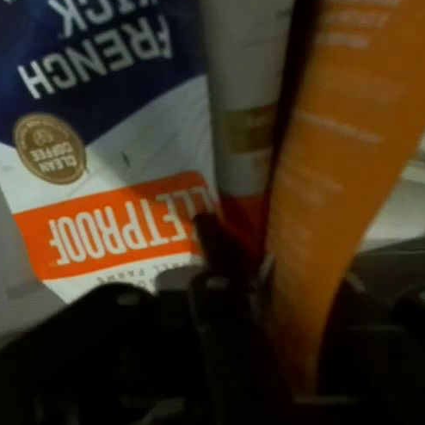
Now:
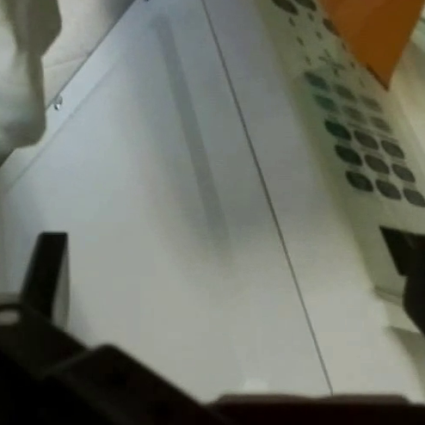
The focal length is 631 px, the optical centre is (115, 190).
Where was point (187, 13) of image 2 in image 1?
out of view
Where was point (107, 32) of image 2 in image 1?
out of view
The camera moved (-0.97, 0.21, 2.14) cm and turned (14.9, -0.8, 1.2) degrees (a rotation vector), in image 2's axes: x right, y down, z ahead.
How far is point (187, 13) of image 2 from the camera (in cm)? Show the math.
Same point in image 1: out of view, so can't triangulate
Depth by eye ≈ 32.1 cm
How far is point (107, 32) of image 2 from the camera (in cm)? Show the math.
Same point in image 1: out of view, so can't triangulate
Depth by eye ≈ 39.8 cm
